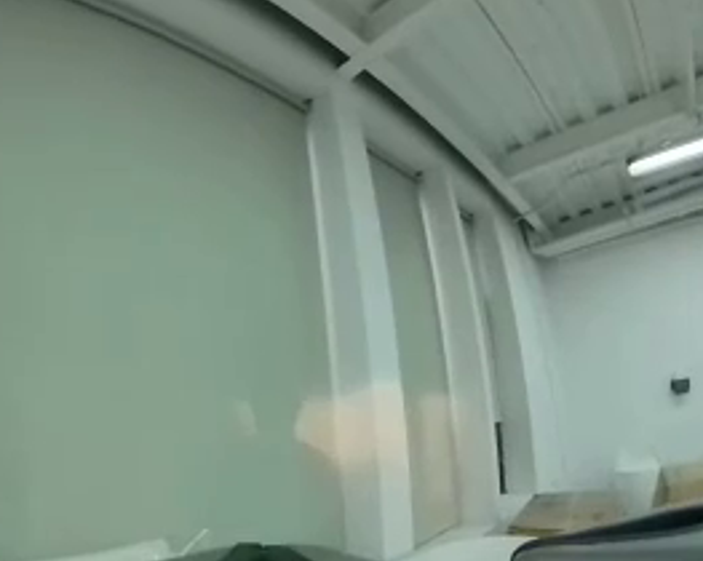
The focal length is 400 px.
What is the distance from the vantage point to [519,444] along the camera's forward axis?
2807mm

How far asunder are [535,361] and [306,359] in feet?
8.466

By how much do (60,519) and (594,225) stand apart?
493.8cm

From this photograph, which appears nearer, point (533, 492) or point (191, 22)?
point (191, 22)

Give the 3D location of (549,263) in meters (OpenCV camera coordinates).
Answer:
(2.194, -0.233, 4.478)

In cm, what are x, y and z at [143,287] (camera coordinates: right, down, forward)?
(-56.1, 0.5, 100.2)

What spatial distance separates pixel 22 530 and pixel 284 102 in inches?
75.90

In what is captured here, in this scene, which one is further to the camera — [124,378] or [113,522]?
[124,378]

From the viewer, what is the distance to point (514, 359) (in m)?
2.999

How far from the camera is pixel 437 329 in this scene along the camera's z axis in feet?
7.814

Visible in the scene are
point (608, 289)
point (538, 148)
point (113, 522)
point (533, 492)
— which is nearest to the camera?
point (113, 522)

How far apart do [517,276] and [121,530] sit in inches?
136.74

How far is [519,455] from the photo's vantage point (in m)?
2.780

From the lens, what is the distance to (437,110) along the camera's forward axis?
93.29 inches

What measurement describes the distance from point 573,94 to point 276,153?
86.41 inches

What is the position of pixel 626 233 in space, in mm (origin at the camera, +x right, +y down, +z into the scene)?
(2949, -571, 4147)

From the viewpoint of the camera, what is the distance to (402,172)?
8.771 ft

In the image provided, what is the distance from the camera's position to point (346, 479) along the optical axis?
139.6 cm

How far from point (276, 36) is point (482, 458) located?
2.324 metres

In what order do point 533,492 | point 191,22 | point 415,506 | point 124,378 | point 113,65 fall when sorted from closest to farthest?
point 124,378 < point 113,65 < point 191,22 < point 415,506 < point 533,492

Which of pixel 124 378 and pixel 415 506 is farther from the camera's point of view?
pixel 415 506

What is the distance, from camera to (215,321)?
1.166m

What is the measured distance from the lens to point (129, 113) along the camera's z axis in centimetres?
114.4
